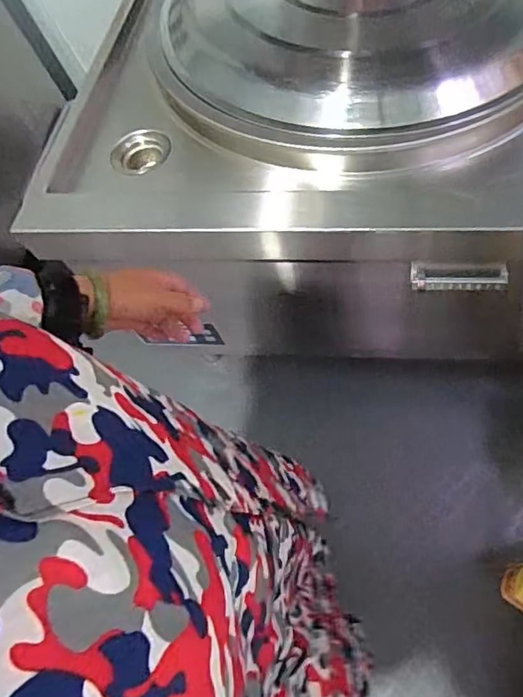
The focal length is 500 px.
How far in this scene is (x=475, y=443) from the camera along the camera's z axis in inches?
48.67

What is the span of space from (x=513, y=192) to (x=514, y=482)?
781 mm

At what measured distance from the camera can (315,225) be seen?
0.732 meters

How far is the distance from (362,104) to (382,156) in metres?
0.097

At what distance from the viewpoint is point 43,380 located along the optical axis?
27.6 centimetres

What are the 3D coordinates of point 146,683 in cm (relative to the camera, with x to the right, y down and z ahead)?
(-3.9, 12.4, 21.9)

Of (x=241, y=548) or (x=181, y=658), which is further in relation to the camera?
(x=241, y=548)

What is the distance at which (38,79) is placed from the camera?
1.593 metres

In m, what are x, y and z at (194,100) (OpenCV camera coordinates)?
(-0.110, -0.457, 0.884)

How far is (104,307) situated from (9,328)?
0.796 ft

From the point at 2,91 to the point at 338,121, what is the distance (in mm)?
1196

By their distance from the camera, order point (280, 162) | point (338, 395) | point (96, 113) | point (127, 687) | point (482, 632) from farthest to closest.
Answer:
point (338, 395), point (482, 632), point (96, 113), point (280, 162), point (127, 687)

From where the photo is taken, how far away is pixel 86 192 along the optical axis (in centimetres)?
86.2

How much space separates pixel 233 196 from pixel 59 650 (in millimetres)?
673

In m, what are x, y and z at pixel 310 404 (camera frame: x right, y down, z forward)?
(0.155, 0.137, 1.402)

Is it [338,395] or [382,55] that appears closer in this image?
[382,55]

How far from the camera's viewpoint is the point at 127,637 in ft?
0.733

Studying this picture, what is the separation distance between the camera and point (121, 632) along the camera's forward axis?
8.79 inches

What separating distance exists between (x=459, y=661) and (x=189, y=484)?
3.484 ft

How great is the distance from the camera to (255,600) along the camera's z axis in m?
0.386

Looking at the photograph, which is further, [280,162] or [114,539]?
[280,162]

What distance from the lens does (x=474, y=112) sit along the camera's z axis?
0.727 m

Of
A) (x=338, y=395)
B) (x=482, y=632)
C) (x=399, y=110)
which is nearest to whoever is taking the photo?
(x=399, y=110)
